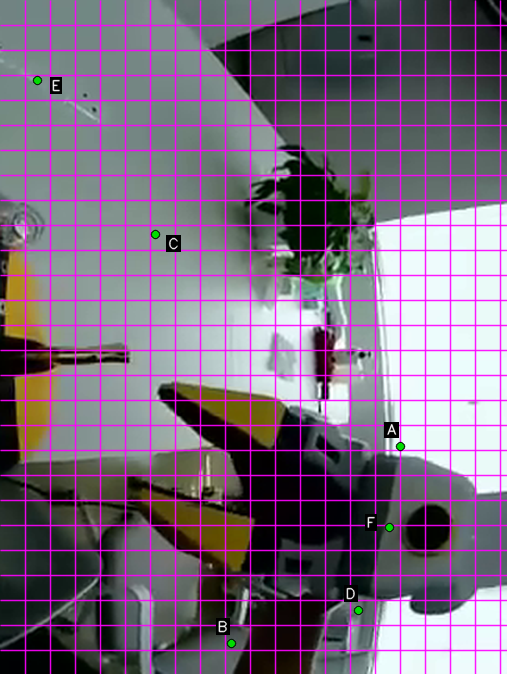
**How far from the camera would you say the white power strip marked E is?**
Approx. 459 mm

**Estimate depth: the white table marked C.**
Approx. 714 mm

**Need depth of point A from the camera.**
Approx. 2240 mm

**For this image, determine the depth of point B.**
Approx. 987 mm

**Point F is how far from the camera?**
Approx. 161 mm

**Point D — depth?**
Approx. 1963 mm

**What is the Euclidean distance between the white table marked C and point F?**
Approx. 672 mm

